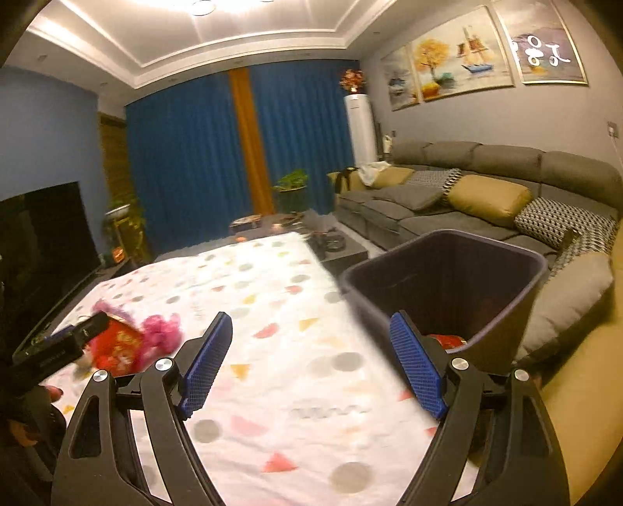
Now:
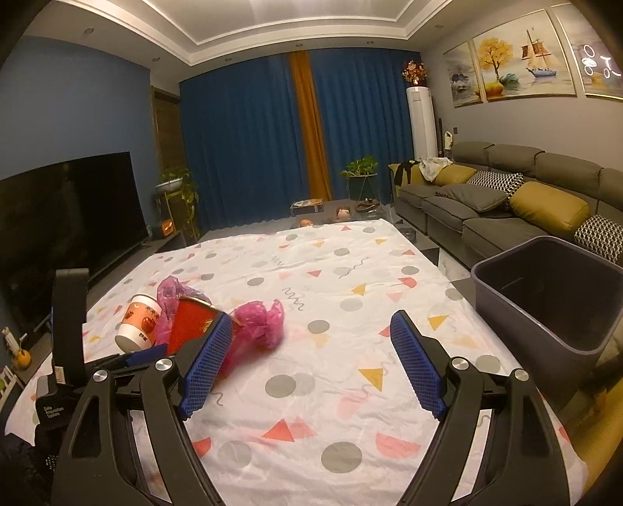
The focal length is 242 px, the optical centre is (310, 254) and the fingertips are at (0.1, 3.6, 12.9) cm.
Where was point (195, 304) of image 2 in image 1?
[115, 322]
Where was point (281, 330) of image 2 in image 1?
[176, 337]
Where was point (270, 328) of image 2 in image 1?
[166, 335]
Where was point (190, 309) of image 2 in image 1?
[112, 326]
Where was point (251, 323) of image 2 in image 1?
[150, 332]
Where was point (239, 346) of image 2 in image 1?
[146, 350]
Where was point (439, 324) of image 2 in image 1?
[308, 325]
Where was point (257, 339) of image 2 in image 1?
[158, 345]
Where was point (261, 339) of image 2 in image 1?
[161, 345]
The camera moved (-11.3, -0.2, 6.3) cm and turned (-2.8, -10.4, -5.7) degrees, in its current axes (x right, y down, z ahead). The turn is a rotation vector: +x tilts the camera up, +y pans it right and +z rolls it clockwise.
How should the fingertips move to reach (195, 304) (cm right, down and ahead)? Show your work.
Same point in image 1: (115, 322)
Lens distortion: too large to triangulate
Estimated depth ≈ 22.6 cm
Right of the camera ≈ -11.9 cm
Down from the camera ≈ 5.2 cm
From the fingertips = (right, down, depth) − fingertips = (-11.9, 5.2, 22.6) − (0.1, 3.6, 12.9) = (-12.0, 1.6, 9.7) cm
Between the fingers? no
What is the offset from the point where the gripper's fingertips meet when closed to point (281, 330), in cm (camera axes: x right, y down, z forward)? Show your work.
Same point in image 1: (176, 337)
Lens distortion: too large to triangulate
Estimated depth ≈ 28.7 cm
Right of the camera ≈ -3.5 cm
Down from the camera ≈ 9.4 cm
From the fingertips = (right, down, depth) − fingertips = (-3.5, 9.4, 28.7) − (0.1, 3.6, 12.9) = (-3.6, 5.8, 15.8) cm
Between the fingers? no
